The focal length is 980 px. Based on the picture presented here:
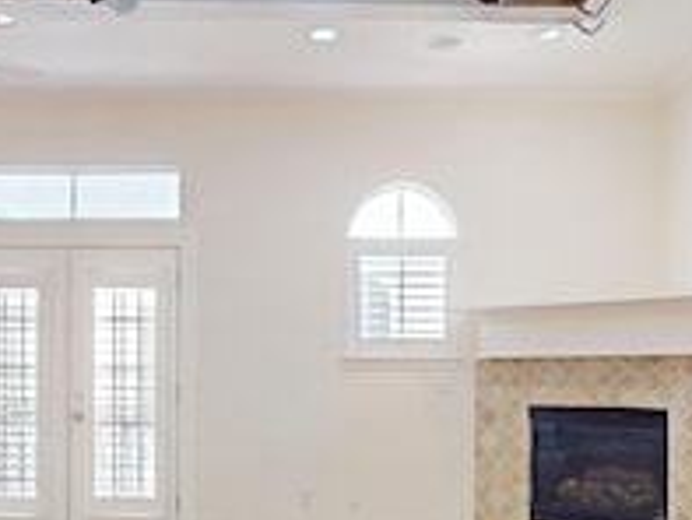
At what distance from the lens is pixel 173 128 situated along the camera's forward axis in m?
6.08

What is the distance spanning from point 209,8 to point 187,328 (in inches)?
193

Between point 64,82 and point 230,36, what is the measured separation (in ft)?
4.28

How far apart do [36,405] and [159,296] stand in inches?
39.6

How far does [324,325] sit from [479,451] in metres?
1.21

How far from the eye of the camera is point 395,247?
19.8 ft

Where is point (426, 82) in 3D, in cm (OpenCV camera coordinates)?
(46, -100, 586)

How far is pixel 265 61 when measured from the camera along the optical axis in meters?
5.45

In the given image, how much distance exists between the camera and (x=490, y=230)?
19.9 feet

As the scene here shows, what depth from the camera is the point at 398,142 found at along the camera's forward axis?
609cm

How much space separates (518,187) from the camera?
608 centimetres

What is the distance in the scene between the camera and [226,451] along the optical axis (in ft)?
19.3

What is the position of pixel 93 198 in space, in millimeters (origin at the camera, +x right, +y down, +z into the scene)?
(-1562, -355, 6069)

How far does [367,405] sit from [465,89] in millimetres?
1972

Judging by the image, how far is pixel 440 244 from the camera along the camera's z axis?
6.04 meters

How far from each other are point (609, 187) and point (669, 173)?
1.14 feet

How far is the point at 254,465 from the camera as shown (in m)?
5.87

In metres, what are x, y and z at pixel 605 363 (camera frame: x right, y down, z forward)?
(1.43, 0.59, 5.44)
